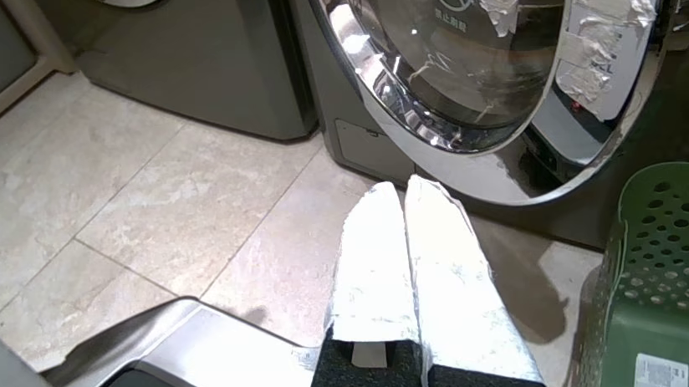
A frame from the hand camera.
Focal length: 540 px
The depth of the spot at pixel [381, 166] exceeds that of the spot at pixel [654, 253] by 11.8 inches.
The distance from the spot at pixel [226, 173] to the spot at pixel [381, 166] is 13.9 inches.
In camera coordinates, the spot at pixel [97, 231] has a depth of 44.0 inches.
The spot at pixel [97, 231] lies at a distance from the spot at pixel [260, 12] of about 22.1 inches.
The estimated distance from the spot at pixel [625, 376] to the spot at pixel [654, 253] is 7.7 inches.
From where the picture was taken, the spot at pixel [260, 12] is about 37.0 inches away.
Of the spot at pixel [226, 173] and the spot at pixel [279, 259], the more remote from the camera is the spot at pixel [226, 173].
